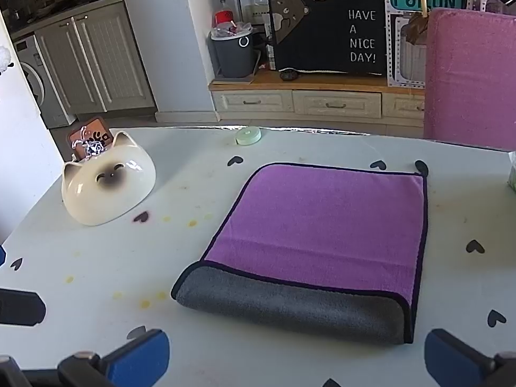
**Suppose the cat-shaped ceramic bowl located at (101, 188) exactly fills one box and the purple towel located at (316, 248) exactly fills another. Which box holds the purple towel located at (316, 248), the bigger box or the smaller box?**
the bigger box

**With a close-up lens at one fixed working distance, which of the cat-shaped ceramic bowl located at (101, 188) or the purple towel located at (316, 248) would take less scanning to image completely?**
the cat-shaped ceramic bowl

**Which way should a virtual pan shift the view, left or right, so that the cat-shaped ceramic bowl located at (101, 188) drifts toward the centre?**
left

